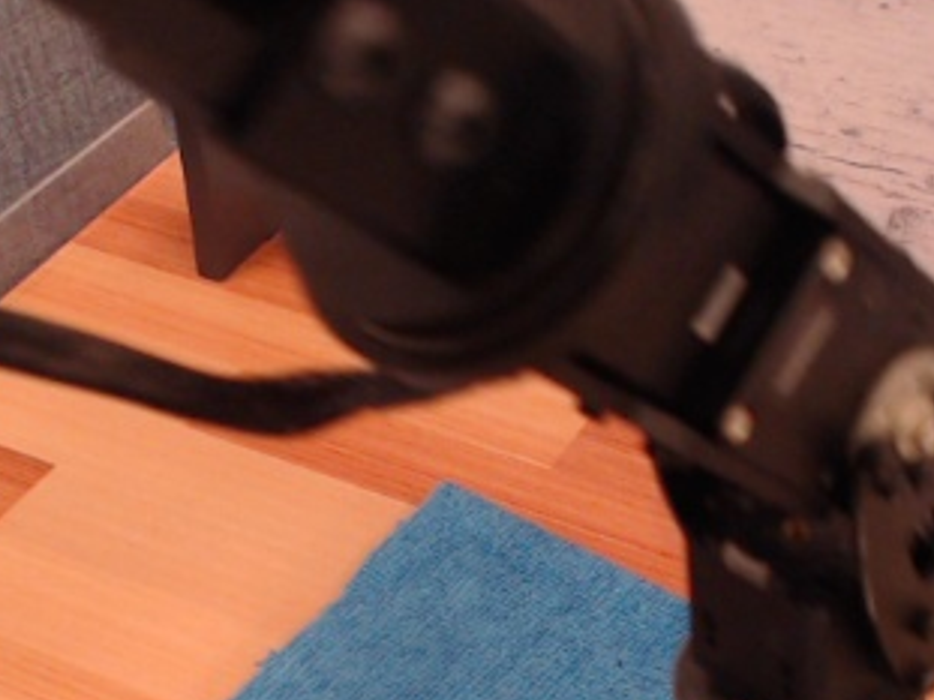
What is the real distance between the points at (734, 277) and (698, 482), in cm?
7.4
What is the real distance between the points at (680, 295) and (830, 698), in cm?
8.8
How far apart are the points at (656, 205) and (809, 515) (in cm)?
7.2
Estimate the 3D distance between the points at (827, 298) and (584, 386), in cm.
3.3
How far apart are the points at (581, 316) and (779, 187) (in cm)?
4.2
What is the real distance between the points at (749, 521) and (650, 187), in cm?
10.3
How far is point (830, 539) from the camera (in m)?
0.267
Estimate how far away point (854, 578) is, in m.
0.262
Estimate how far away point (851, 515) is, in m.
0.241
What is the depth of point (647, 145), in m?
0.175
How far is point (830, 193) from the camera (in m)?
0.209
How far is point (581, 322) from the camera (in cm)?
17.9
